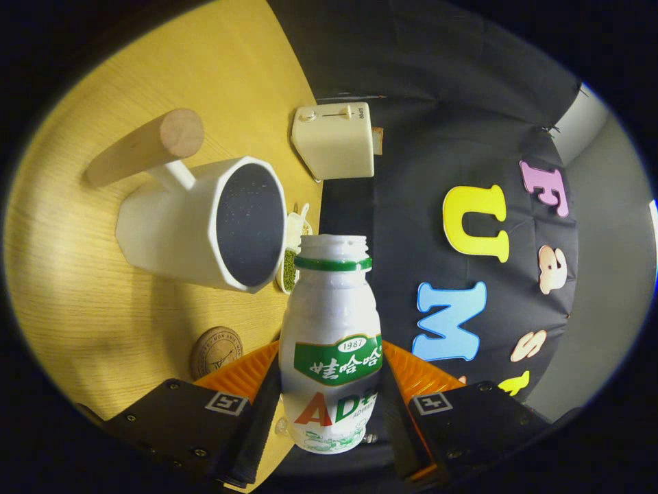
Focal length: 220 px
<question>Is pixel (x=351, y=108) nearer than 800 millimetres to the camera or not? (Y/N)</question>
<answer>Y</answer>
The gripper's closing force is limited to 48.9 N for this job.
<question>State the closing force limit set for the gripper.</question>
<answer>48.9 N</answer>
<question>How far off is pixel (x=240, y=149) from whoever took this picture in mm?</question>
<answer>246 millimetres</answer>
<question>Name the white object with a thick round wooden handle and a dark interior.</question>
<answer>A small pot or saucepan</answer>
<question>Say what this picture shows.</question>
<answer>A gripper with orange fingers is at a white bottle with a green label, beside a wooden surface holding a pot and a toaster-like box, with colorful letters on a black backdrop.</answer>
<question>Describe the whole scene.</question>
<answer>A wide-angle view appears turned on its side, with a light wooden tabletop on the left and a black backdrop on the right. On the table are a white pot with a wooden handle, a cream toaster-like box and a round brown disc, while colorful letters decorate the backdrop. Black and orange gripper fingers reach in from the bottom on either side of a white, green-labeled bottle.</answer>
